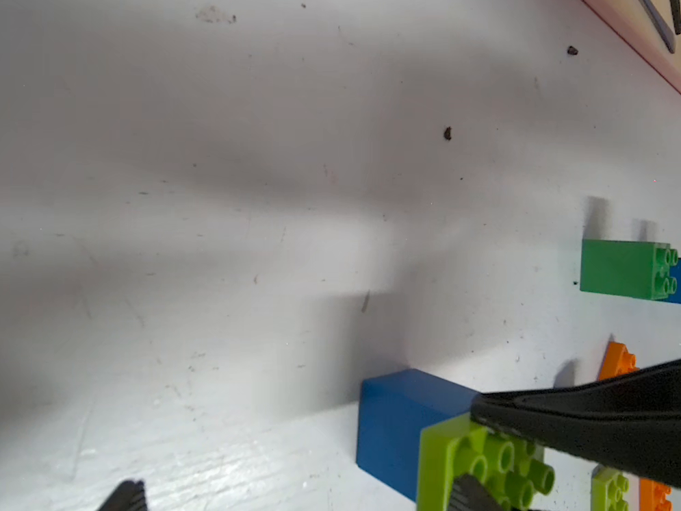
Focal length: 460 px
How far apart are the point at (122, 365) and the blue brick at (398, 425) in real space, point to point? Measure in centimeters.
roughly 9.7 centimetres
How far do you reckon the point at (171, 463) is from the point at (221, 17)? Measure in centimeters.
roughly 12.1 centimetres
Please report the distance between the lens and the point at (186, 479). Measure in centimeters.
roughly 13.3 centimetres
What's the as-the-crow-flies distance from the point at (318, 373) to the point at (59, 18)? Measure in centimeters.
roughly 12.6 centimetres
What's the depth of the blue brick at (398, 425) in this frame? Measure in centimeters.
roughly 16.9 centimetres
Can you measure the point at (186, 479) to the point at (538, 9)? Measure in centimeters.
roughly 27.3 centimetres
